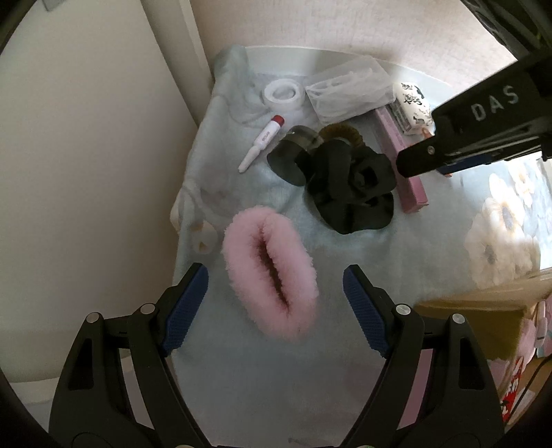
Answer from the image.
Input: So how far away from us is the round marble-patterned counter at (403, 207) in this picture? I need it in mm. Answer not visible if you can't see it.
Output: not visible
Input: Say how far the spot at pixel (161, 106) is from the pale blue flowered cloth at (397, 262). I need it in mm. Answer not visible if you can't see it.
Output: ~237 mm
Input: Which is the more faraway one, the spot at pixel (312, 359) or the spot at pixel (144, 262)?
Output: the spot at pixel (144, 262)
